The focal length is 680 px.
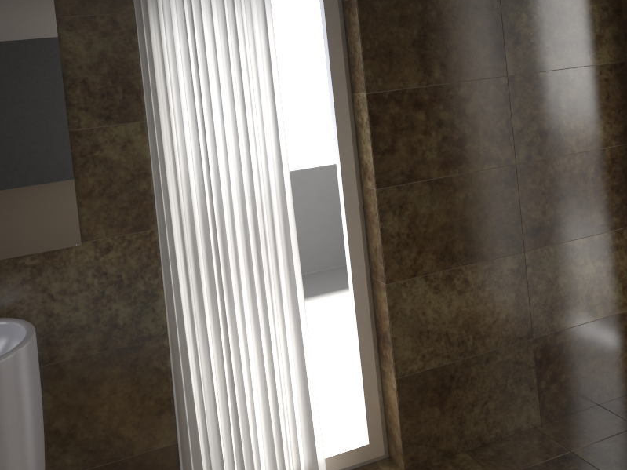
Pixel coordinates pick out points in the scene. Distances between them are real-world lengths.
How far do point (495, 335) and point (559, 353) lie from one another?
334mm

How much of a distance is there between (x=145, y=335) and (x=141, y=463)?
1.35 ft

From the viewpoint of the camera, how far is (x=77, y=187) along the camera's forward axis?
214cm

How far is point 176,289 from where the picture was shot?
7.46 feet

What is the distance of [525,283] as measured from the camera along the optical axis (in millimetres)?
2882

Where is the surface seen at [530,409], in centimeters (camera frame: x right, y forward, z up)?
(87, 299, -68)

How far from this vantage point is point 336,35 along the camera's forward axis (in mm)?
2478

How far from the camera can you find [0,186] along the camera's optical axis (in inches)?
80.4

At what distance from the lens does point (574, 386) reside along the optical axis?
121 inches

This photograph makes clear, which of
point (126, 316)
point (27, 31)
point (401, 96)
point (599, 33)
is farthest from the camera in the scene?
point (599, 33)

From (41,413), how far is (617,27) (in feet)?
8.59

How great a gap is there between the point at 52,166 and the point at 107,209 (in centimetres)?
22

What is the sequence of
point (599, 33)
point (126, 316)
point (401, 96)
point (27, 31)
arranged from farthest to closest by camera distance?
1. point (599, 33)
2. point (401, 96)
3. point (126, 316)
4. point (27, 31)

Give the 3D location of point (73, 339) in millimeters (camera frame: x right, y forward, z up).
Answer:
(-756, 2231, -320)

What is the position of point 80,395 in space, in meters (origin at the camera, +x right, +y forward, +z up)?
(-0.74, 2.27, -0.49)

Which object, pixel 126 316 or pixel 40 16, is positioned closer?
pixel 40 16

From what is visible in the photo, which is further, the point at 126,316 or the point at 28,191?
the point at 126,316

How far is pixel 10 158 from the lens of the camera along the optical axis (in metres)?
2.04

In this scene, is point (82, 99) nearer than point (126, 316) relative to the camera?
Yes

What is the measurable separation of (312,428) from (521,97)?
1480 millimetres

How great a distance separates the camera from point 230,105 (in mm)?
2234

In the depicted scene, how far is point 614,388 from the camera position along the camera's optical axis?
315 centimetres

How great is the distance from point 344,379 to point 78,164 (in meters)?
1.98
